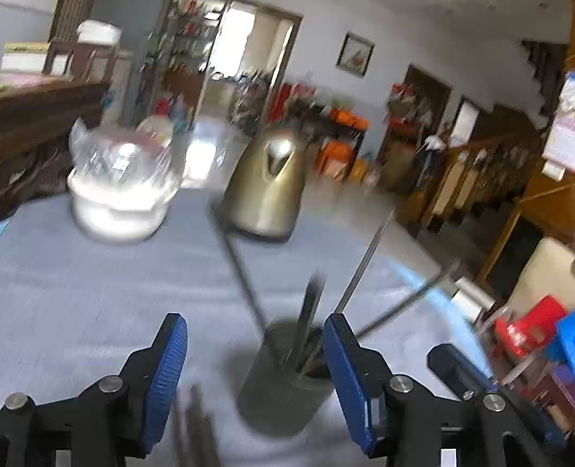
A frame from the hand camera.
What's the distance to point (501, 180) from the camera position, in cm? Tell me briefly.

Approximately 312 centimeters.

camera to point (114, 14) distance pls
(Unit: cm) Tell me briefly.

Estimated at 204 centimeters.

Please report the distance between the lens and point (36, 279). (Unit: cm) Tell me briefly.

Point (36, 279) sits about 33 centimeters away.

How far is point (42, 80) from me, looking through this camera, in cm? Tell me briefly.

Its depth is about 53 centimeters.

